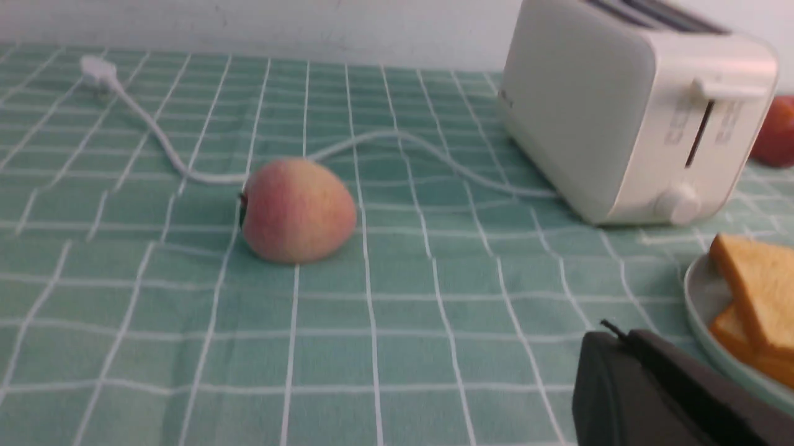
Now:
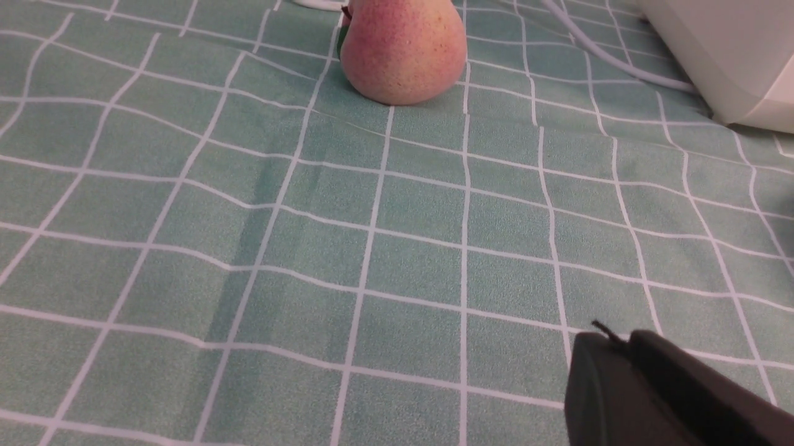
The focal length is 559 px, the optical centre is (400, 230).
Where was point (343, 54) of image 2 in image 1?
[245, 232]
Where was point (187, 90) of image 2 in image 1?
[101, 288]
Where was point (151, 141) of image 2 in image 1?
[69, 347]
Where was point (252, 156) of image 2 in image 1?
[168, 341]
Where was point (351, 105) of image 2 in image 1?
[259, 272]
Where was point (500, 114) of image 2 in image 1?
[396, 252]
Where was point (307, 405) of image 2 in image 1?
out of view
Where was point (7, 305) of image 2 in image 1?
out of view
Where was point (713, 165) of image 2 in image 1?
[587, 264]
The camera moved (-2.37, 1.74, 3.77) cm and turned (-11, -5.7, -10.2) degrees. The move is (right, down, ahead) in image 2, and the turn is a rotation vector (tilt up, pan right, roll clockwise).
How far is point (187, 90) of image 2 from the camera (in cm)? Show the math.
In image 1: (101, 288)
Lens distortion: small
Corrected for the turn = (101, 288) rotated by (11, 5.7, 10.2) degrees = (171, 134)
Parallax in y = 134 - 90 = 44 px
Pixels from centre = 134 - 230 = -96 px
Depth = (focal length * move down - pixels from centre * move ahead) / parallax = (559 * 1.74 - (-96) * 3.77) / 44 = (972.66 - (-361.92)) / 44 = 1334.58 / 44 = 30.3 cm
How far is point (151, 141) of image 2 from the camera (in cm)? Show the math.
In image 1: (69, 347)
Lens distortion: small
Corrected for the turn = (69, 347) rotated by (11, 5.7, 10.2) degrees = (138, 184)
Parallax in y = 184 - 141 = 43 px
Pixels from centre = 184 - 230 = -46 px
Depth = (focal length * move down - pixels from centre * move ahead) / parallax = (559 * 1.74 - (-46) * 3.77) / 43 = (972.66 - (-173.42)) / 43 = 1146.08 / 43 = 26.7 cm
